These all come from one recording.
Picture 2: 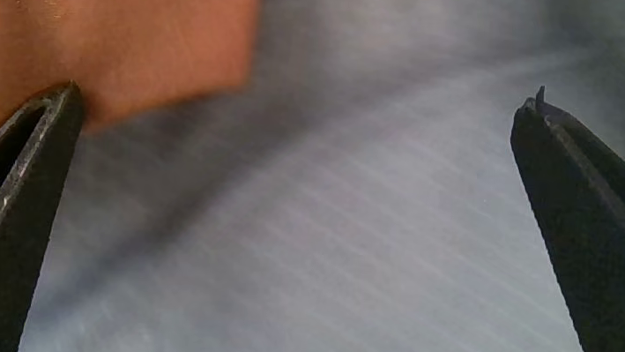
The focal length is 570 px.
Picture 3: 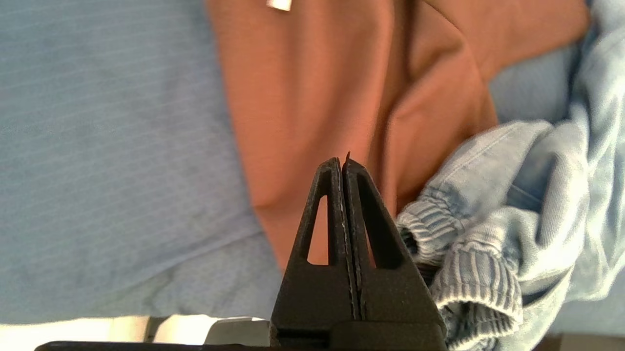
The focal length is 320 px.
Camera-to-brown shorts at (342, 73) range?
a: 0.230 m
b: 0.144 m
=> a
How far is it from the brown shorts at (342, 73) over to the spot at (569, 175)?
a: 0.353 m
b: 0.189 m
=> b
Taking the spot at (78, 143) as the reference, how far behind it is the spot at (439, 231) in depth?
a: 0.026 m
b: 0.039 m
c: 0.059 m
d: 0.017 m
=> c
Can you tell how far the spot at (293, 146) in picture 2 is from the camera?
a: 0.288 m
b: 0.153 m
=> b
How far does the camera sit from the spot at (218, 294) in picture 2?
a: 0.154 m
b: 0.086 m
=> a
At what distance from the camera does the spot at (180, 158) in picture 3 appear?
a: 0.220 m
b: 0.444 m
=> a
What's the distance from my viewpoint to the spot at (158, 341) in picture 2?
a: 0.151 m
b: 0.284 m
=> a
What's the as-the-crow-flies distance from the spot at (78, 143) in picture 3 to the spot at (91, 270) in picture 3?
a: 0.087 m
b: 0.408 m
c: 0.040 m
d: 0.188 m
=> a
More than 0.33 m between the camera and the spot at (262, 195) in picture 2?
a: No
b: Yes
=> a
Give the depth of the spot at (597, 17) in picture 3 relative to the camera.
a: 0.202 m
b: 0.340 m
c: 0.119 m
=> b
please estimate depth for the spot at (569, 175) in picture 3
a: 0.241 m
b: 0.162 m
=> a
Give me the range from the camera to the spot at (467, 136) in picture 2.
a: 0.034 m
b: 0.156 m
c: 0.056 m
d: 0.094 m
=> b
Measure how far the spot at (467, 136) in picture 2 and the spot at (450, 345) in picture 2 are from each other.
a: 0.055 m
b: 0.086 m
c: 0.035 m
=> a
